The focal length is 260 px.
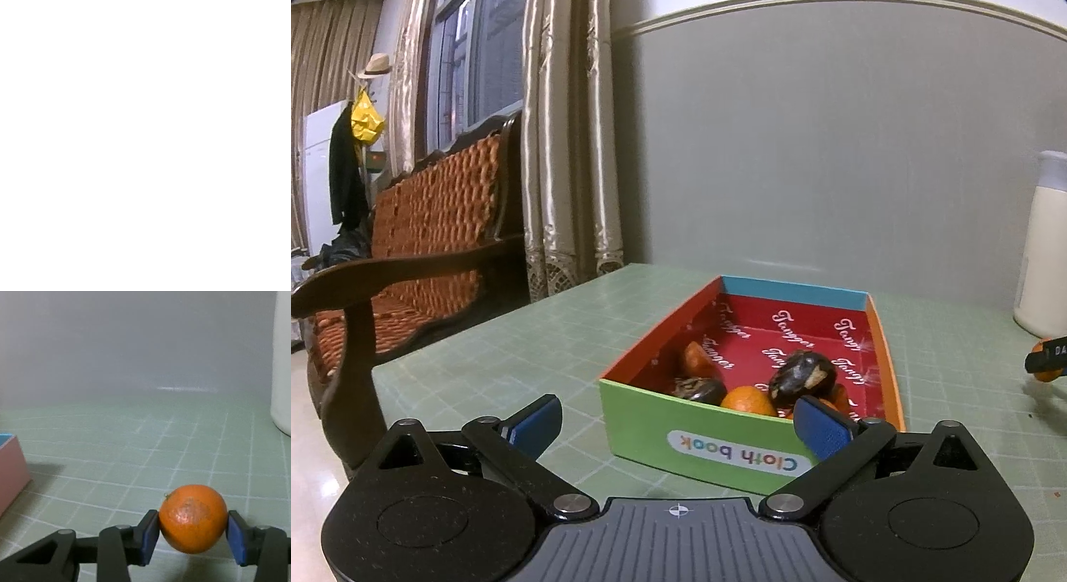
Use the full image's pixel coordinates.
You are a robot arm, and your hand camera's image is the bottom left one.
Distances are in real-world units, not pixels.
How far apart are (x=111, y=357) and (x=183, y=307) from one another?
0.162 metres

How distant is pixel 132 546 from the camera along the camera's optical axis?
3.77 inches

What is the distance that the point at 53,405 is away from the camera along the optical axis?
1.838ft

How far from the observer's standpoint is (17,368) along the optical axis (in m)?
0.586

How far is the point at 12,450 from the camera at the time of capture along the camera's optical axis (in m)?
0.258

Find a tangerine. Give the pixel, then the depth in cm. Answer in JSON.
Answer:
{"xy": [192, 517], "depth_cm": 11.7}

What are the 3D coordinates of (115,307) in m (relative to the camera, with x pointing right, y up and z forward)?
(-0.060, 0.226, 0.424)

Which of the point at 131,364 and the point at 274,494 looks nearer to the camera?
the point at 274,494

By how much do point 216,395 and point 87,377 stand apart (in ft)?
0.839

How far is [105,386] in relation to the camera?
50.4cm

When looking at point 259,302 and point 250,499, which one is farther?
point 259,302

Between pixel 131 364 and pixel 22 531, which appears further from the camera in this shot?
pixel 131 364

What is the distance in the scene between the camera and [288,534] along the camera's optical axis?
6.45 inches

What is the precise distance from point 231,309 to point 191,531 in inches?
13.80

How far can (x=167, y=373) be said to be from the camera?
44.2 centimetres

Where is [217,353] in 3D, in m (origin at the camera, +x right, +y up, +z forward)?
(0.109, 0.134, 0.391)

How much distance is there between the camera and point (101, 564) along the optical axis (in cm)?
7.0

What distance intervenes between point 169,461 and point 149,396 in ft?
0.717
